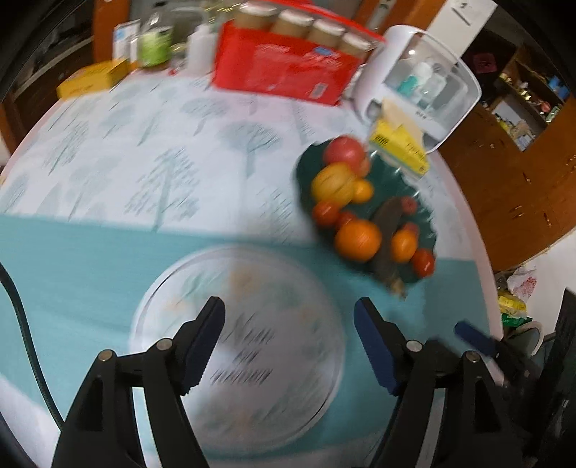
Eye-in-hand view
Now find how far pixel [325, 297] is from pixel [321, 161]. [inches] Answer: approximately 7.4 inches
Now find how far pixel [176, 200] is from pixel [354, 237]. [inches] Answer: approximately 7.7 inches
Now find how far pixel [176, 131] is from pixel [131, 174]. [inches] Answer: approximately 3.9 inches
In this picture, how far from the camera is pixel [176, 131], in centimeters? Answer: approximately 26.8 centimeters
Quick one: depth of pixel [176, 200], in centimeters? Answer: approximately 22.2 centimeters
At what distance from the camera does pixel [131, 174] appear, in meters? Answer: approximately 0.217 meters
